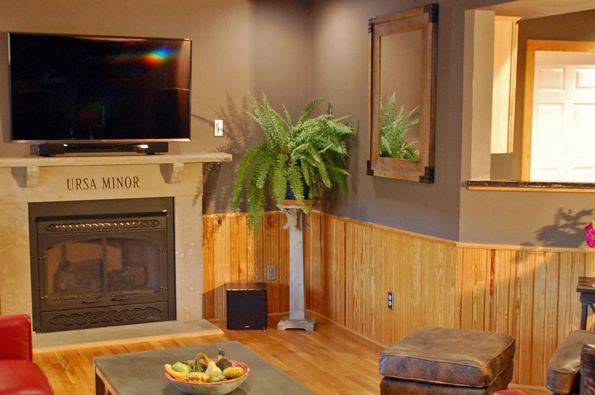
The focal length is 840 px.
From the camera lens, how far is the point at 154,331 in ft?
19.6

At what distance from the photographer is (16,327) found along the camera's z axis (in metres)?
3.71

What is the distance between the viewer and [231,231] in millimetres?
6476

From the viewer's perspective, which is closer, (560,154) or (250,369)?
(250,369)

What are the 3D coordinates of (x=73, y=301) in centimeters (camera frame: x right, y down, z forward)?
(-162, 75, 598)

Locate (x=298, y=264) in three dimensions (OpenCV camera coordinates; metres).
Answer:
(0.01, 0.49, 6.11)

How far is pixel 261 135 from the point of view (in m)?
6.53

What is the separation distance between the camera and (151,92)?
605 cm

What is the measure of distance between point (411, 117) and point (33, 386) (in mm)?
2973

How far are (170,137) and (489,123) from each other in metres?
2.40

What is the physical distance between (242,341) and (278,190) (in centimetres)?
108

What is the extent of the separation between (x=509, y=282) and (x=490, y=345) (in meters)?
1.00

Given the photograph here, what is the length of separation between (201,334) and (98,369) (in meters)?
2.19

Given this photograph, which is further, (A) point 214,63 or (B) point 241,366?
(A) point 214,63

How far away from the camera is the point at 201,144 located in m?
6.36

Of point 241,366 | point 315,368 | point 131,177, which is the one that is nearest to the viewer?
point 241,366

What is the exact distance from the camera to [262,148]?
6084 millimetres

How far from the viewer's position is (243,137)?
649 cm

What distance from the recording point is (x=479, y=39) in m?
4.84

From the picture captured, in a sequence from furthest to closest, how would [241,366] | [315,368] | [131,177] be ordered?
[131,177], [315,368], [241,366]

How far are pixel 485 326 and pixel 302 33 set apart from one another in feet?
9.50

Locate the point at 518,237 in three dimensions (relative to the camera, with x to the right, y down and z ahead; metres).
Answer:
(1.24, 0.23, 4.71)
